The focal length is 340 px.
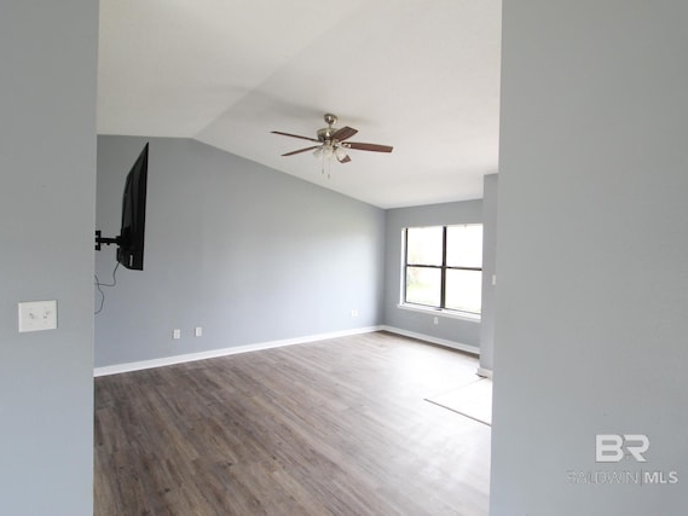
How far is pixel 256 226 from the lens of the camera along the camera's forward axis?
4988 millimetres

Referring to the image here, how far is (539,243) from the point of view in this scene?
105cm

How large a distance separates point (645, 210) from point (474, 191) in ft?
13.9

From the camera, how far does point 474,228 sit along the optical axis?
17.6ft

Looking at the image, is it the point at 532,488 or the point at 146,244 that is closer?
the point at 532,488

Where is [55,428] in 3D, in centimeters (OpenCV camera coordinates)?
(-119, 70, 135)

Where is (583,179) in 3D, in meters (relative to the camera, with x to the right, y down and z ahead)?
(0.65, -0.21, 0.95)

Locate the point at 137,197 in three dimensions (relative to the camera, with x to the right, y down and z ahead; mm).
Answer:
(-1158, -338, 1858)

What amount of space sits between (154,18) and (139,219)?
1.11 m

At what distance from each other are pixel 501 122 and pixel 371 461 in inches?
91.0

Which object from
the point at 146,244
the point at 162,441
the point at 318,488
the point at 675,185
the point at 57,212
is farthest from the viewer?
the point at 146,244

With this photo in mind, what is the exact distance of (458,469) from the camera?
7.81 ft

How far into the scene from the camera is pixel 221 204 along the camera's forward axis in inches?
183

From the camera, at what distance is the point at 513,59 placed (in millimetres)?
1116

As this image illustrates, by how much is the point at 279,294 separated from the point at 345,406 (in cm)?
237

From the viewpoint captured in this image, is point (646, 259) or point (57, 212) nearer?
point (646, 259)

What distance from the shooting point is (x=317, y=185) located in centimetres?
567

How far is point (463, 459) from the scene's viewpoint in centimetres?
250

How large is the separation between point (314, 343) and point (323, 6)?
14.8ft

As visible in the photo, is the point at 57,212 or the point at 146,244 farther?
the point at 146,244

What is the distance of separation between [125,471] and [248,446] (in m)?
0.81

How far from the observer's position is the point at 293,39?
7.14ft

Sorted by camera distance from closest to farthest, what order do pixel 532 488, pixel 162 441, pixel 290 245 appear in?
pixel 532 488, pixel 162 441, pixel 290 245
